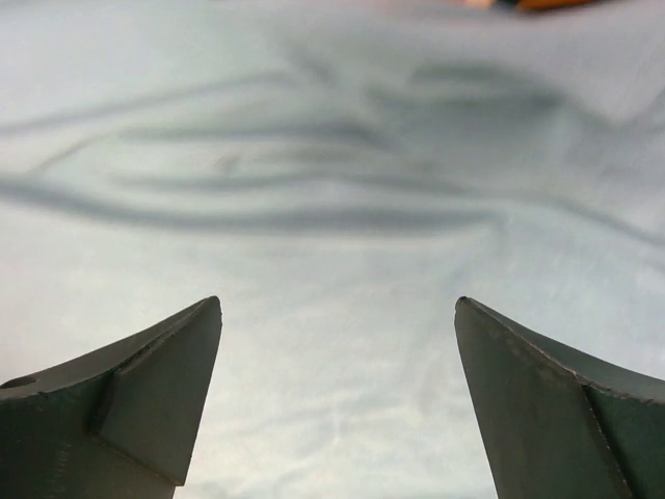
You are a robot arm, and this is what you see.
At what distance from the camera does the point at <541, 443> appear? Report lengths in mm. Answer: 85mm
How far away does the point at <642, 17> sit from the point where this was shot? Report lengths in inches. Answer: 6.0in
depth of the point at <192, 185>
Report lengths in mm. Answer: 218mm
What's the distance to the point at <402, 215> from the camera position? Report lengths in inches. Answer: 8.1in
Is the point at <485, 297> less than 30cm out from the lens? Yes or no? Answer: yes
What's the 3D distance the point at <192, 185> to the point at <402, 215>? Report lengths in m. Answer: 0.112m
